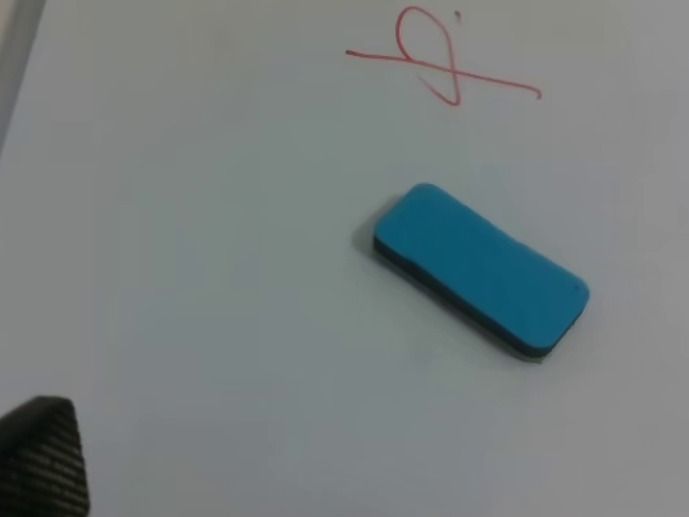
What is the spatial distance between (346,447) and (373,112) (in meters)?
0.193

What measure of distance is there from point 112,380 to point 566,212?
255mm

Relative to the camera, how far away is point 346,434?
1.248 ft

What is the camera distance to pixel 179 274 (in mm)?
412

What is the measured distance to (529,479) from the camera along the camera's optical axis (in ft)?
1.228

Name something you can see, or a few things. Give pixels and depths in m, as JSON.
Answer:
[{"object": "eraser", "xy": [480, 269], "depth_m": 0.400}, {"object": "red scribble", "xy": [439, 67], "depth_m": 0.475}]

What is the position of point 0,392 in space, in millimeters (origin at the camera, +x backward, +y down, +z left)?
(-382, 64, 164)

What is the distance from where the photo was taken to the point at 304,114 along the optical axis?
457 millimetres

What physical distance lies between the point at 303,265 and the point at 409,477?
120mm

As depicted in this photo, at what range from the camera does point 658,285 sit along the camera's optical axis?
0.421 meters

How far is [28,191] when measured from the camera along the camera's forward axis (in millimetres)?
429

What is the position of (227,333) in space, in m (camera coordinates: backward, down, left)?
(-0.400, 0.038, 0.059)

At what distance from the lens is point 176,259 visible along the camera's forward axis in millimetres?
416

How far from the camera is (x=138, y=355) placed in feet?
1.289

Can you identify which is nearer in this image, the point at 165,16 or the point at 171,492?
the point at 171,492

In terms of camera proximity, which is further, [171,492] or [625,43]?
[625,43]

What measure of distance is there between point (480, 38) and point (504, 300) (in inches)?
7.08
